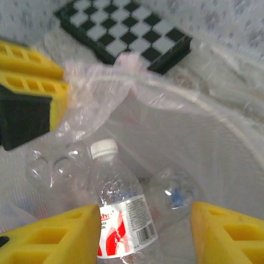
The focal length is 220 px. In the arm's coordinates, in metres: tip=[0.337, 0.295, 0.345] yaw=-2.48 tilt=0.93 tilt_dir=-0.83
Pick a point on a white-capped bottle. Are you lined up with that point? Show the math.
White-capped bottle: at (123, 215)
Where the gripper would land if it went straight down: (164, 236)
Gap right in the picture ≈ -0.035 m
Gap up in the picture ≈ 0.015 m
Picture right, in the arm's axes = (cos(yaw), sin(yaw)) = (cos(-2.48), sin(-2.48)) = (-0.789, -0.614)
Picture up, in the arm's axes = (-sin(yaw), cos(yaw)) = (0.614, -0.789)
Move = gap right × picture right + gap up × picture up = -0.035 × (-0.789, -0.614) + 0.015 × (0.614, -0.789) = (0.037, 0.010) m
Target = tip + move = (0.337, 0.295) + (0.037, 0.010) = (0.374, 0.305) m
Length of the move = √(0.037² + 0.010²) = 0.038 m
Lined up (within 0.02 m)? 0.038 ≥ 0.02, so no
